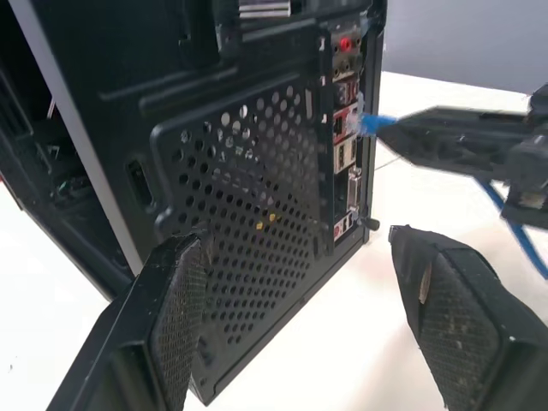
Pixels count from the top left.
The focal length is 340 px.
**Question:** Between pixel (126, 103) and pixel (488, 143), how far is it in centimetres? Just the number.
**Answer:** 14.1

**Question:** What is the distance between pixel (74, 193) and pixel (527, 133), measured point to point in centimetres? Just the number.
**Answer:** 40.4

**Question:** Say the depth of pixel (238, 250). (in centimetres) Just the number.
**Answer:** 17.4

**Question:** Give the range difference of pixel (80, 261) relative to pixel (126, 103). (in centimetres) Just the number.
**Answer:** 18.6

**Question:** what depth is pixel (527, 133) at
(in centimetres) Just the number.
**Answer:** 13.2

